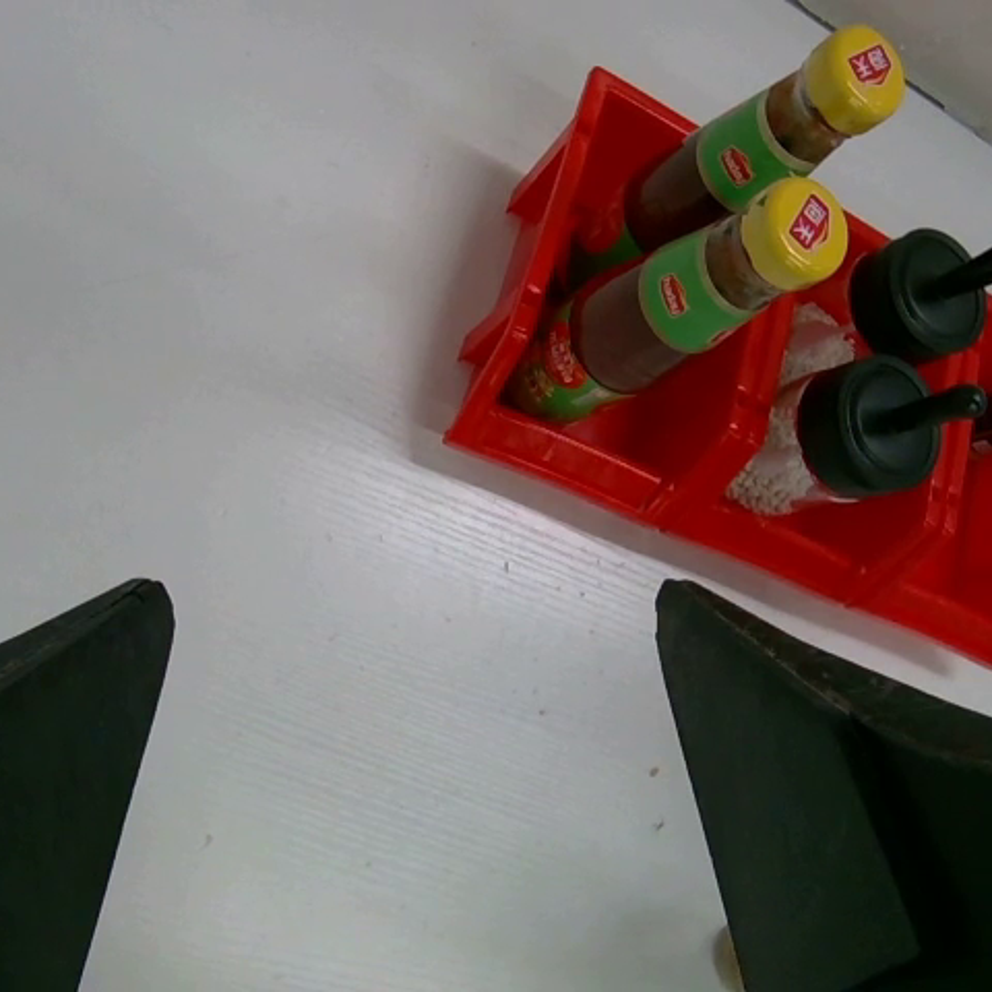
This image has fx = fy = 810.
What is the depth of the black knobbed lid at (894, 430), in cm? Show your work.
Actual size: about 6.1 cm
Edge pixels: (879, 355), (906, 489)
Size in pixels = sqrt((906 - 879)^2 + (489 - 355)^2) = 137 px
Distance = focal length * actual size / size in pixels = 810 * 6.1 / 137 = 36.1 cm
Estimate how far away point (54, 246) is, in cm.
35.0
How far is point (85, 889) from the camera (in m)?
0.114
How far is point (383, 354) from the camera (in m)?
0.393
